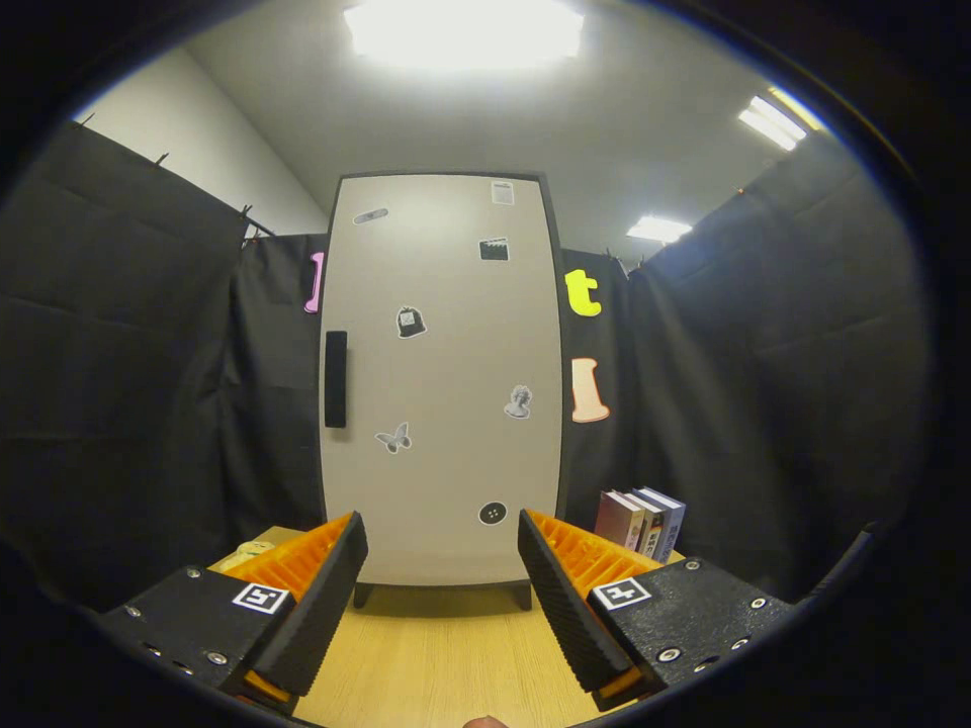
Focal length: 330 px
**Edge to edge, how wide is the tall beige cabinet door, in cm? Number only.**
34.9

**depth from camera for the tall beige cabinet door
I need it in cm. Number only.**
45.8

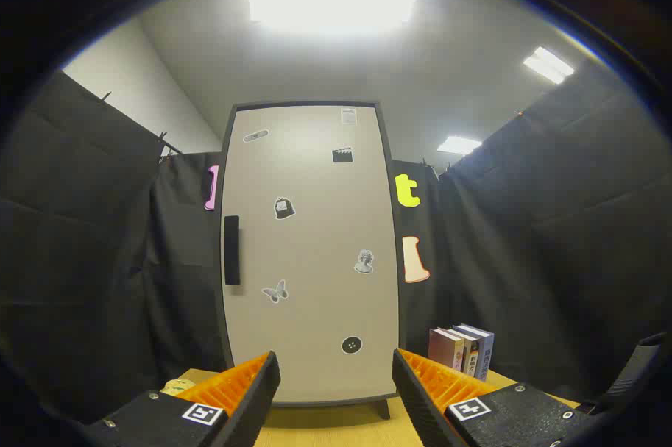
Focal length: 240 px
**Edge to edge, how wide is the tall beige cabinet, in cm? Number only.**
31.1

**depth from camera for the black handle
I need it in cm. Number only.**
38.4

